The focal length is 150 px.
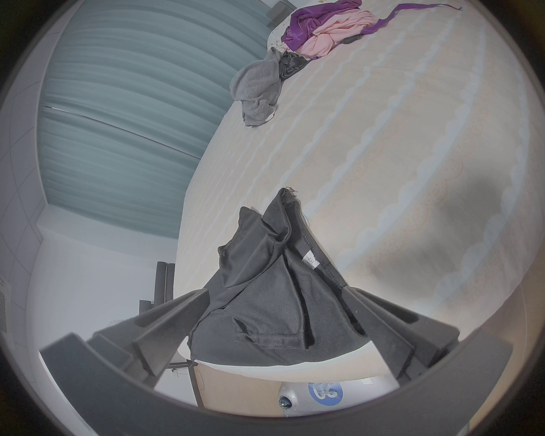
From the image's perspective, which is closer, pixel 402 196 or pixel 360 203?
pixel 402 196

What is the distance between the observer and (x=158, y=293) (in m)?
1.643

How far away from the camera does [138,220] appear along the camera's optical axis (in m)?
1.810

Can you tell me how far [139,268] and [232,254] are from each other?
8.517 feet

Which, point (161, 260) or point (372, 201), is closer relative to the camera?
point (372, 201)

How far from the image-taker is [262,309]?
0.591ft

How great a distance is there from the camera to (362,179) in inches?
5.35

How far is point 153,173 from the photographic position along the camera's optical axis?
1432 millimetres

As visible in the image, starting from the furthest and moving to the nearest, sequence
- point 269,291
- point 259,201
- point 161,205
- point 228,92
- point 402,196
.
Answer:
point 161,205, point 228,92, point 259,201, point 269,291, point 402,196

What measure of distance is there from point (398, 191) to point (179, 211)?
2.390m

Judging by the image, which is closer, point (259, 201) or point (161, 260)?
point (259, 201)

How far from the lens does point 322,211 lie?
0.546 ft

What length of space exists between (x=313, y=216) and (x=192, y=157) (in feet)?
5.759

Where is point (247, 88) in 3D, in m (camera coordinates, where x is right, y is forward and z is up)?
(-0.065, 0.313, 0.346)

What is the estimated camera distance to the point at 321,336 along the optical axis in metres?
0.114

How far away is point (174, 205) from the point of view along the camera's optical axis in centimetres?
186.4

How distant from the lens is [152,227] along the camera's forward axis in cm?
200.3

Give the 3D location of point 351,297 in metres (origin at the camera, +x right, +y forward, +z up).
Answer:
(0.048, 0.076, -0.047)

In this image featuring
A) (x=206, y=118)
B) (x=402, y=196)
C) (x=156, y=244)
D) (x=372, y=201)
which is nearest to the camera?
(x=402, y=196)

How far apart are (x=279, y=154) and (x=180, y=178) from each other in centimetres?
181.5

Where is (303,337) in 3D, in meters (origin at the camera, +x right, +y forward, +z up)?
(0.032, 0.124, -0.122)

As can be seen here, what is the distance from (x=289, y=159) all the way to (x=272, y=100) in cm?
24.8

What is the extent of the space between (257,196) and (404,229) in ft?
0.769
